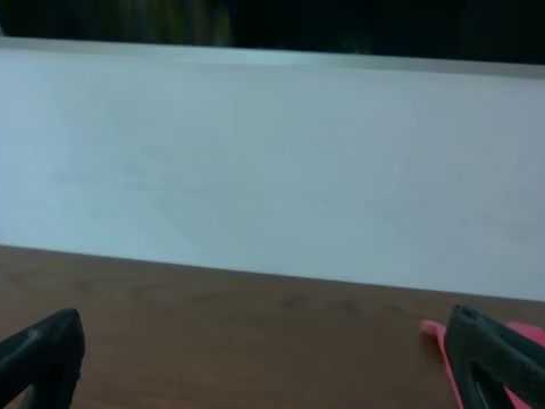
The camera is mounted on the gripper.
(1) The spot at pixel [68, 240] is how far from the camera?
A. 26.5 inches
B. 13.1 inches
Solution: A
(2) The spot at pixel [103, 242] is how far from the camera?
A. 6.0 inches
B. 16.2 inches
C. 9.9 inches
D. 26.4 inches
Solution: D
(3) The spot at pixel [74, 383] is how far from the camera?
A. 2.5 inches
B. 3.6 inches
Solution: B
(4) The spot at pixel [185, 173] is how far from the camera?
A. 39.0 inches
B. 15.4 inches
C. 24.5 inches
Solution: C
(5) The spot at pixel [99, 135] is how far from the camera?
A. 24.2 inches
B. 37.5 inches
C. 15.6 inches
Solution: A
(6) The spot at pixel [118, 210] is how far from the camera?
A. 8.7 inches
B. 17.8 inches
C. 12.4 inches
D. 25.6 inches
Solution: D
